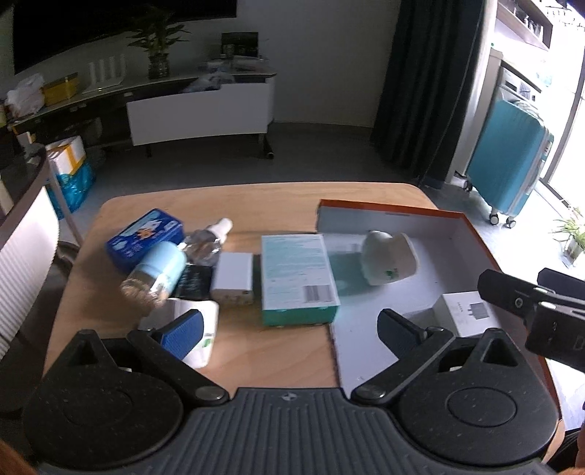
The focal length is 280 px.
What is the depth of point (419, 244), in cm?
34.8
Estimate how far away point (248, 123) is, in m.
1.025
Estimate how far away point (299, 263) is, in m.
0.268
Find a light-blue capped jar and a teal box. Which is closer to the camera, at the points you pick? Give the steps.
Light-blue capped jar: at (155, 272), depth ≈ 22.9 cm
Teal box: at (296, 277), depth ≈ 25.5 cm
Comparison: 22.9 < 25.5
Closer to the camera: light-blue capped jar
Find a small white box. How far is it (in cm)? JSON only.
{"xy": [234, 275], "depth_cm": 25.8}
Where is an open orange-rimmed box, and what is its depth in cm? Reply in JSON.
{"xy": [471, 228], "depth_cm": 32.2}
